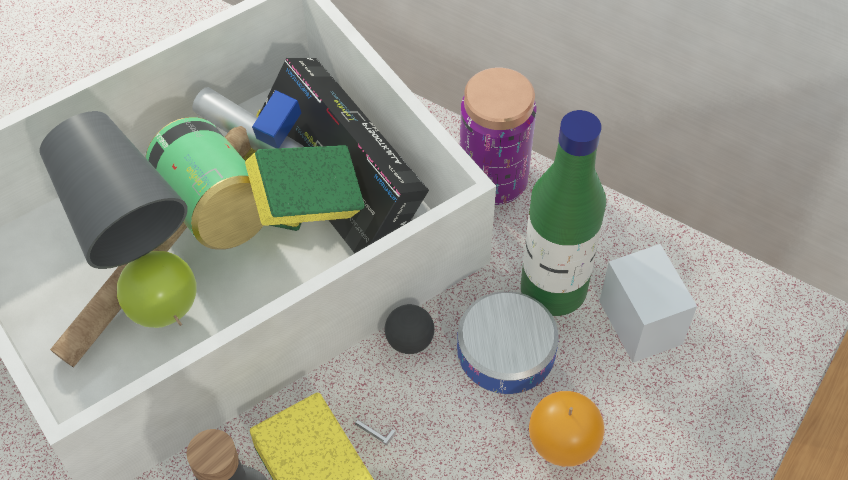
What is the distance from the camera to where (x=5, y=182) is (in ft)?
3.53

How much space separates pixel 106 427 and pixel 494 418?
316 millimetres

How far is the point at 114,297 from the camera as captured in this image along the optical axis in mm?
1035

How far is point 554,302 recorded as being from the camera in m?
1.04

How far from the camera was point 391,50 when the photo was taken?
1683 mm

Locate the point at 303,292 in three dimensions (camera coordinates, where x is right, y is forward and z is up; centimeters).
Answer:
(-9.4, 93.9, -4.1)

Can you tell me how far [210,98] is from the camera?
1.10 meters

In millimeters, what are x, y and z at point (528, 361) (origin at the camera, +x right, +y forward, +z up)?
(87, 1000, -101)

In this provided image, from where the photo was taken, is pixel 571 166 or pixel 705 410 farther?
pixel 705 410

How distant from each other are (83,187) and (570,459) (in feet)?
1.44

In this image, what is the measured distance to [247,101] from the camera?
1194 millimetres

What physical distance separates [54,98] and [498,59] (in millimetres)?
676

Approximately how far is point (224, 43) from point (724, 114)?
0.61 meters

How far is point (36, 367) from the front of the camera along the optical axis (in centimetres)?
103.5

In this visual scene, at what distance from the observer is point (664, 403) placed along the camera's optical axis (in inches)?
40.05

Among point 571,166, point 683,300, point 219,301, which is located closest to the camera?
point 571,166

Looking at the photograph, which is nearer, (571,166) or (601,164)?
(571,166)
